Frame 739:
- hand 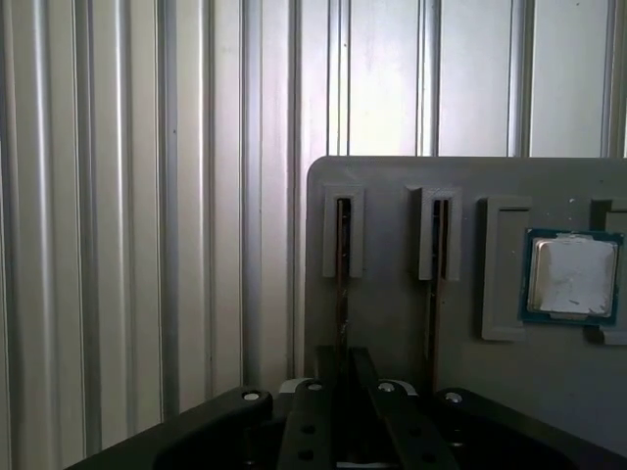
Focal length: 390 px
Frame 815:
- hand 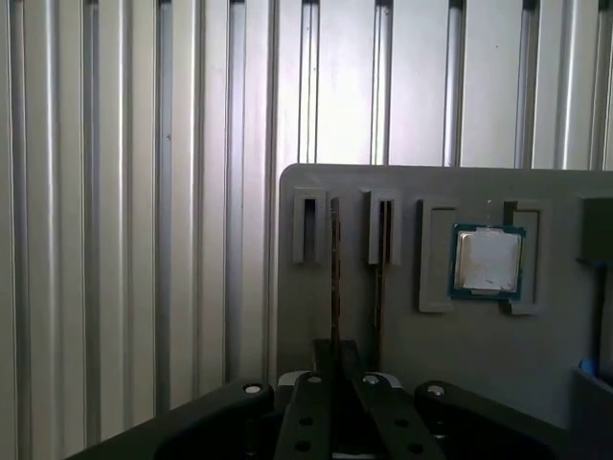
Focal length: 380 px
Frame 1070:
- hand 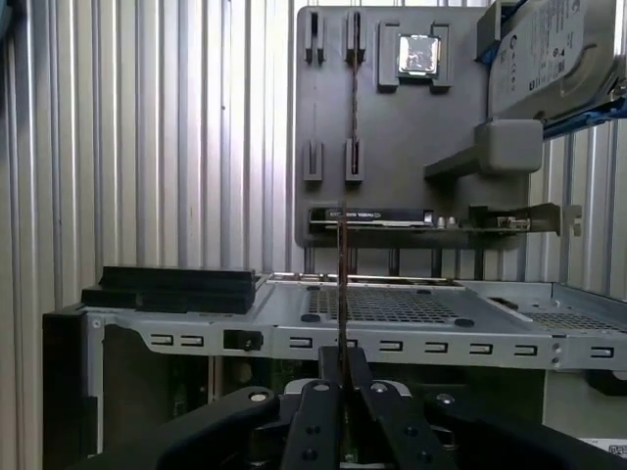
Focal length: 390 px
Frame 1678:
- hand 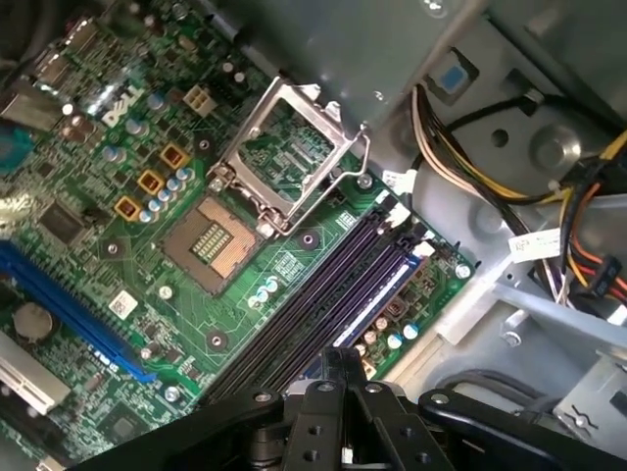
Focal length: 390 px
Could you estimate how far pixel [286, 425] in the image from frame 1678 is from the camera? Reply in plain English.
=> The distance between the camera and pixel [286, 425] in the image from frame 1678 comes out to 0.104 meters.
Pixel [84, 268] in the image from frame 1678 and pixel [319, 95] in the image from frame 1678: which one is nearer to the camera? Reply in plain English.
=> Between pixel [84, 268] in the image from frame 1678 and pixel [319, 95] in the image from frame 1678, the one more in the foreground is pixel [319, 95] in the image from frame 1678.
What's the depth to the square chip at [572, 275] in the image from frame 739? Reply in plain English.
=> The camera depth at the square chip at [572, 275] in the image from frame 739 is 0.148 meters.
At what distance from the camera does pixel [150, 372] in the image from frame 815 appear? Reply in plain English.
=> The depth of pixel [150, 372] in the image from frame 815 is 0.212 meters.
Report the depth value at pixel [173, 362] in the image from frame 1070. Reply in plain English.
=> The z-distance from the camera to pixel [173, 362] in the image from frame 1070 is 0.351 meters.
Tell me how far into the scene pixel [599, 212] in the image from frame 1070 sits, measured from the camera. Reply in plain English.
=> By my estimate, pixel [599, 212] in the image from frame 1070 is 0.354 meters from the camera.
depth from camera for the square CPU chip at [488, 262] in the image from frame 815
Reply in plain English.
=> The distance from the camera to the square CPU chip at [488, 262] in the image from frame 815 is 0.187 meters.
